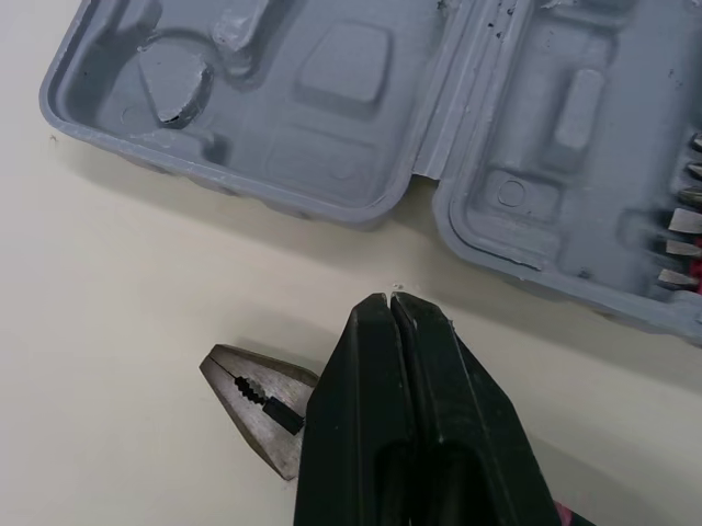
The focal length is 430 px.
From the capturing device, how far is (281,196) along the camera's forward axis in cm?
12.1

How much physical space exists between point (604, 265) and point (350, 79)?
100 mm

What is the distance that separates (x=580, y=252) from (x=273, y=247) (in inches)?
3.75

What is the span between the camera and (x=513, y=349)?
129mm

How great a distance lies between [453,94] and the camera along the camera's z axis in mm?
122

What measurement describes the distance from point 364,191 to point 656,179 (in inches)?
3.41

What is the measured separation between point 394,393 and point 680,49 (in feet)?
0.466

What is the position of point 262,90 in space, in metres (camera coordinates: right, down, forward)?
(-0.031, -0.061, 0.150)

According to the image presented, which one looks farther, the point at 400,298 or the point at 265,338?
the point at 265,338

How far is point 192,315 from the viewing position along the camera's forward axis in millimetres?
144

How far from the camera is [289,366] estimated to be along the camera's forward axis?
121 mm

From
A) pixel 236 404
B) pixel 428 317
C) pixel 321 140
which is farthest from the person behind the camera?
pixel 321 140

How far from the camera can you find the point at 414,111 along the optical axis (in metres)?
0.139

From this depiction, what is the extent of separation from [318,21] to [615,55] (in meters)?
0.097

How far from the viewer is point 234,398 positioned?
0.393 ft

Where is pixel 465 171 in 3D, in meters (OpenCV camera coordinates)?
(0.030, -0.025, 0.115)

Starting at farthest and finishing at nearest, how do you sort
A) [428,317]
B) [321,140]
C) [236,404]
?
[321,140] > [236,404] > [428,317]

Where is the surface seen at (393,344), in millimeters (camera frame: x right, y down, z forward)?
(7, 13, 72)

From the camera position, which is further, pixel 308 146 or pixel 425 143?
pixel 308 146

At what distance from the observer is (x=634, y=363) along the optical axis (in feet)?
0.408

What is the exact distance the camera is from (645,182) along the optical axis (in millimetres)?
125

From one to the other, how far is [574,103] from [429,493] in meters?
0.121

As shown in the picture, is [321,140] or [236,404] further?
[321,140]
